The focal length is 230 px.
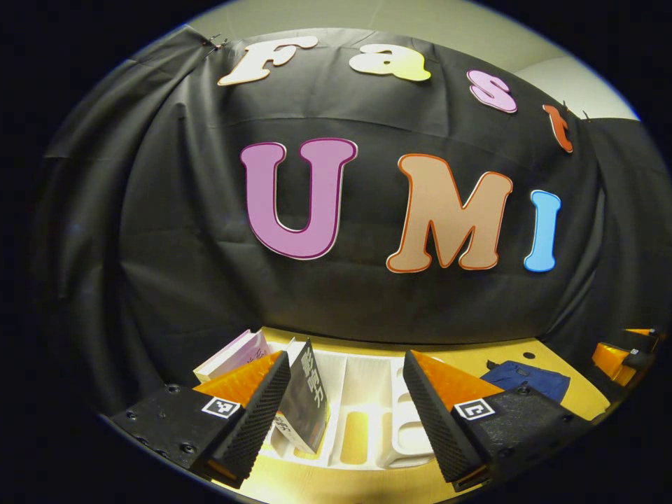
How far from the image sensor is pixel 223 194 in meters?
0.541

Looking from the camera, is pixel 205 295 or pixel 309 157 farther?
pixel 205 295

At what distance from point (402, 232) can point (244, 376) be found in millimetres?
450

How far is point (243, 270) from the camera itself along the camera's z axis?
607mm

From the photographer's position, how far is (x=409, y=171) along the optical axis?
431 millimetres

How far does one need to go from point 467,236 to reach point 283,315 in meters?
0.584

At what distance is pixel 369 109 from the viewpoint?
0.432 metres

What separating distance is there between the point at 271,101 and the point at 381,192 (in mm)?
418

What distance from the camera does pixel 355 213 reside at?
488mm

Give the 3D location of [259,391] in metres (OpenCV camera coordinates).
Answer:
(-0.041, 0.080, 0.089)

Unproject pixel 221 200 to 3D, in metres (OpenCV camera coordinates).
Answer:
(-0.318, -0.160, 0.547)

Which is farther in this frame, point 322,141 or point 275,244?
point 275,244

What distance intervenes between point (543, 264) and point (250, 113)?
95.2 centimetres

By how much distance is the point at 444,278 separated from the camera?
522 millimetres

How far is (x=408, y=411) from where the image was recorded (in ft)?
0.802

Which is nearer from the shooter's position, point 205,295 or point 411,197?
point 411,197

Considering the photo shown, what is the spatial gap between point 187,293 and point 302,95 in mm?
704

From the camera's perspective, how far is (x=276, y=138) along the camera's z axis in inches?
18.52

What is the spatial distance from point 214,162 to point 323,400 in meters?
0.712

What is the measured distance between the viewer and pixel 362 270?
53.6 cm

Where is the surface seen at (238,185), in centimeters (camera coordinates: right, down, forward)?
(-26.1, -19.8, 53.1)
